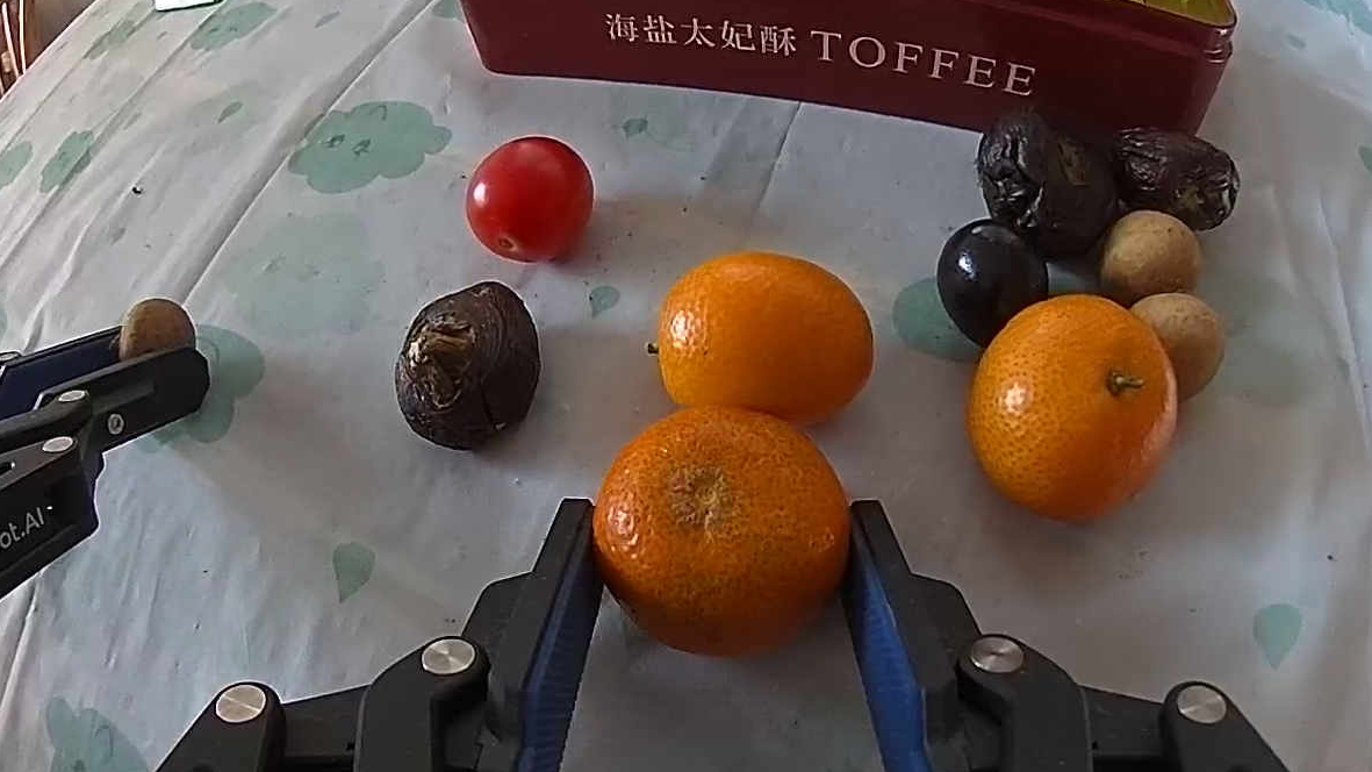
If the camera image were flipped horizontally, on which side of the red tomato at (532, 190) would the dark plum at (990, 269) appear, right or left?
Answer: Left
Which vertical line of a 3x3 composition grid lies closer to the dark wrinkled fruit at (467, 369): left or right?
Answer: Left
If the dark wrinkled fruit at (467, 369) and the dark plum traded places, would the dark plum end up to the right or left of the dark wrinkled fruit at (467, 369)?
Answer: Left
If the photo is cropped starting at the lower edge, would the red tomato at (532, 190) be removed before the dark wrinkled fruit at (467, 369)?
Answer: No
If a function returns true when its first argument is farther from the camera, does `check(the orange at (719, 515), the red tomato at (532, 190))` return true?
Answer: No
